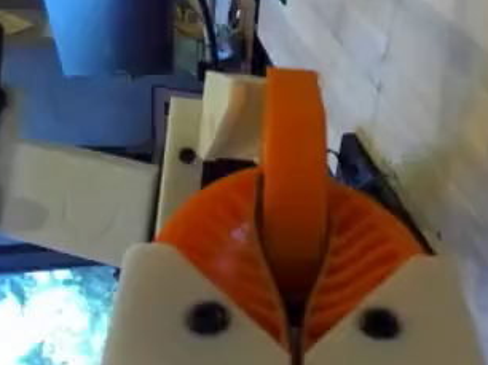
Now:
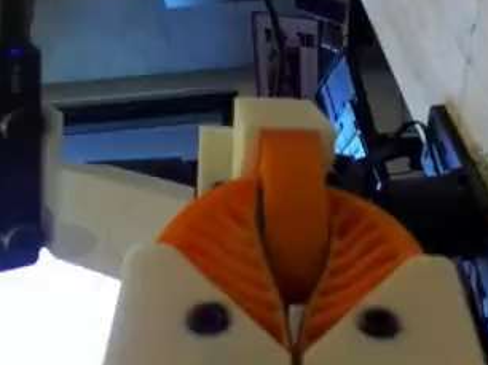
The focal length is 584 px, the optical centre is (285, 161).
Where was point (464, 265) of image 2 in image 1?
hidden
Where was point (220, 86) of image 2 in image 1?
hidden
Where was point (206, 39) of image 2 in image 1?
[98, 115]
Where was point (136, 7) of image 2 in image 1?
[26, 79]
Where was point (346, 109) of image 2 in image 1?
hidden
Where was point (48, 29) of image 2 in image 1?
out of view
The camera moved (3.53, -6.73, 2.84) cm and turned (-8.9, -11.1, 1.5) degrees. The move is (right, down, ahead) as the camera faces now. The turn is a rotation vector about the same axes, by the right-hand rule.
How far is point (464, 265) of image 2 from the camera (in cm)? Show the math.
Match in image 1: hidden, so can't triangulate
Estimated depth ≈ 45.0 cm
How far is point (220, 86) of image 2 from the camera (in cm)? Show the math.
Match in image 1: hidden, so can't triangulate
Estimated depth ≈ 389.7 cm
